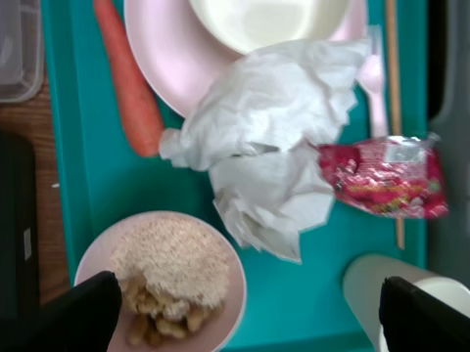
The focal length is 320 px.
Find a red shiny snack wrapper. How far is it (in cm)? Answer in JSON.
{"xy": [382, 172], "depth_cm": 25.7}
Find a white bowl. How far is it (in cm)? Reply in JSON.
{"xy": [252, 24], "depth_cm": 25.7}
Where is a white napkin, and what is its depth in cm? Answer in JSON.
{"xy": [273, 109], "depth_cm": 21.6}
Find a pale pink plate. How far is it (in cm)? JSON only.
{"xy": [184, 59], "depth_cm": 25.1}
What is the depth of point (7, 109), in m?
0.245
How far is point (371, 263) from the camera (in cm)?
27.4
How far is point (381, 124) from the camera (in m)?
0.276
